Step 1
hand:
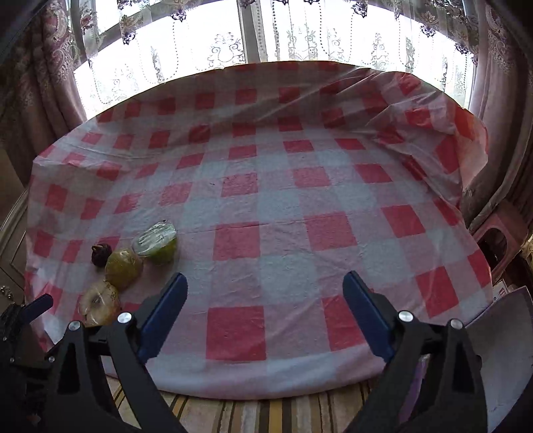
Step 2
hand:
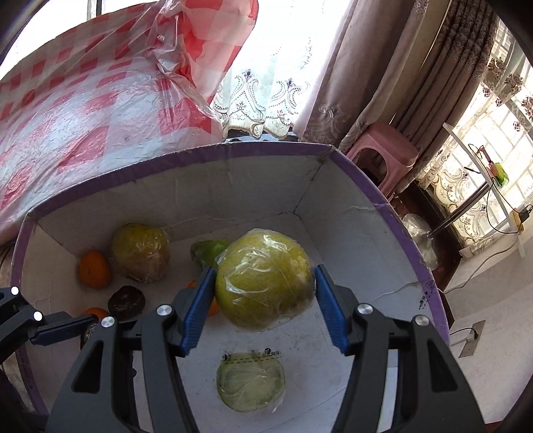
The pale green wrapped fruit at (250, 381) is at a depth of 5.1 inches.
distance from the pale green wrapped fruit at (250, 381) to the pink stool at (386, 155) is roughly 37.7 inches
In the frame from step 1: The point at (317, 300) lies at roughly 7.3 inches from the camera.
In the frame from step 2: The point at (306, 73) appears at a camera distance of 30.6 inches.
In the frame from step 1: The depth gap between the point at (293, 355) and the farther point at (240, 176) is 7.4 inches.
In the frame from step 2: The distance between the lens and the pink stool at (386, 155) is 30.9 inches.
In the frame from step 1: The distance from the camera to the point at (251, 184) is 12.6 inches.
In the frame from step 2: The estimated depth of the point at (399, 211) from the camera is 47.6 inches.
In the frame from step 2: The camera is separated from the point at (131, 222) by 6.6 inches.
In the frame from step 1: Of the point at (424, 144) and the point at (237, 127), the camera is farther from the point at (237, 127).
